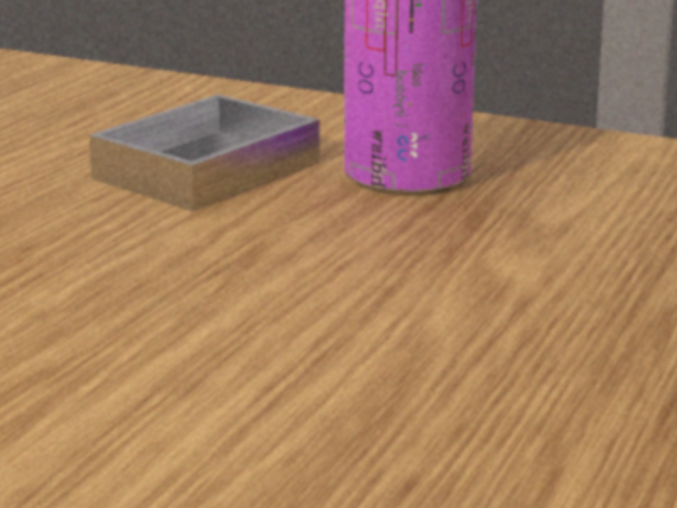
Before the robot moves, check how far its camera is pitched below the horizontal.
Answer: 23°.
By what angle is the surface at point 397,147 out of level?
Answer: 90°.
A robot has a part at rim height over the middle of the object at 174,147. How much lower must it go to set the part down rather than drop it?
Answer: 2.1 cm.
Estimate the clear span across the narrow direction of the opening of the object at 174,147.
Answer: 6.7 cm.
